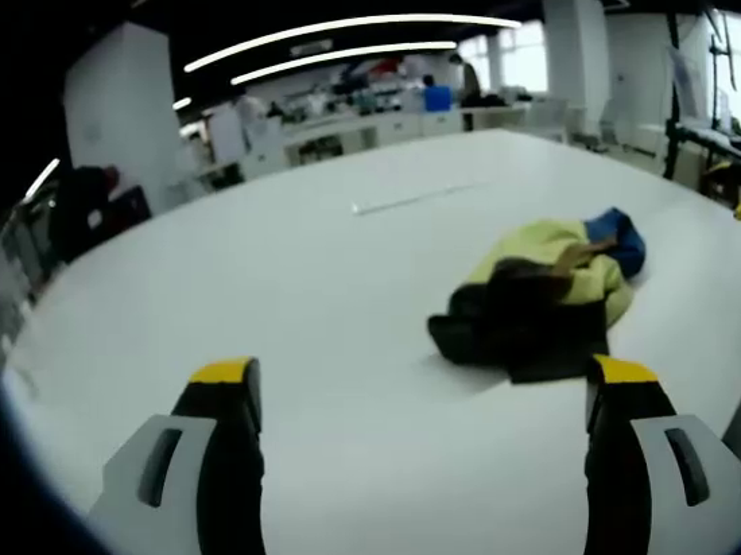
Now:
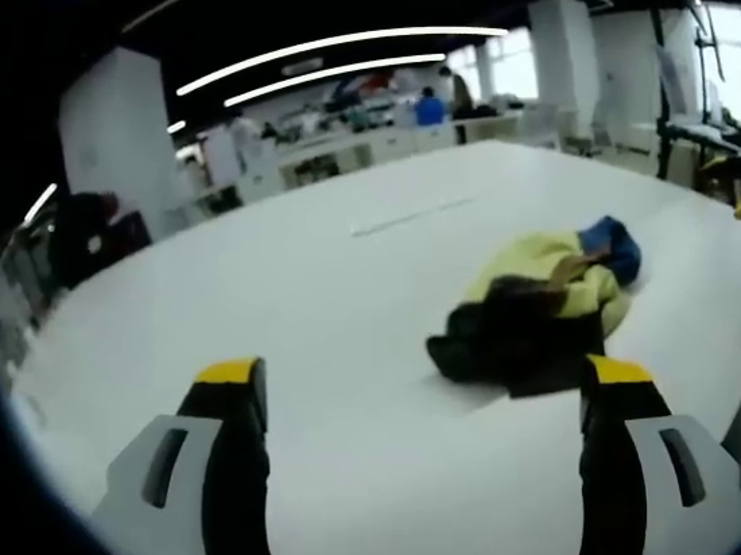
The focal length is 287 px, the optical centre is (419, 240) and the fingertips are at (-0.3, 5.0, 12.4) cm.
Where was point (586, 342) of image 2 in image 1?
[590, 331]
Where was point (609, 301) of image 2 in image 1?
[613, 291]
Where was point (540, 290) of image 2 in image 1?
[546, 274]
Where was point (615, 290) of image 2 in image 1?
[619, 281]
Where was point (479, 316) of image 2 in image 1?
[483, 297]
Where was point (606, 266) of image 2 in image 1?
[612, 256]
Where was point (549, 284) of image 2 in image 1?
[554, 269]
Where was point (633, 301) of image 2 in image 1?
[637, 294]
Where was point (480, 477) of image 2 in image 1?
[479, 465]
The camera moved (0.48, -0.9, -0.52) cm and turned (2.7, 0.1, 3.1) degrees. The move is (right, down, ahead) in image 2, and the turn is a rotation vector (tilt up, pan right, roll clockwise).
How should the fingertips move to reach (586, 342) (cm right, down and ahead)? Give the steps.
In image 1: (590, 331)
Lens distortion: noticeable, but triangulation still works here
Without the rotation = (590, 331) rotated by (-2.7, -0.1, -3.1) degrees = (597, 336)
Disparity in x = 597 - 586 = 11 px
Pixels from centre = 597 - 419 = 178 px
Depth = (focal length * move right - pixels from centre * move ahead) / disparity = (287 * 0.48 - 178 * (-0.52)) / 11 = (137.76 - (-92.56)) / 11 = 230.32 / 11 = 20.9 cm
Right of the camera: about 14.6 cm
Down from the camera: about 9.1 cm
Offset = (right, down, depth) - fingertips = (14.6, 9.1, 20.9) - (-0.3, 5.0, 12.4) = (14.9, 4.1, 8.5) cm
Between the fingers? no
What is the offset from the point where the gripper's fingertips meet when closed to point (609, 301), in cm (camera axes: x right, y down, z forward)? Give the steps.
In image 1: (613, 291)
Lens distortion: too large to triangulate
Estimated depth: about 23.1 cm
Right of the camera: about 18.6 cm
Down from the camera: about 6.0 cm
Offset = (right, down, depth) - fingertips = (18.6, 6.0, 23.1) - (-0.3, 5.0, 12.4) = (18.9, 1.0, 10.7) cm
Between the fingers? no
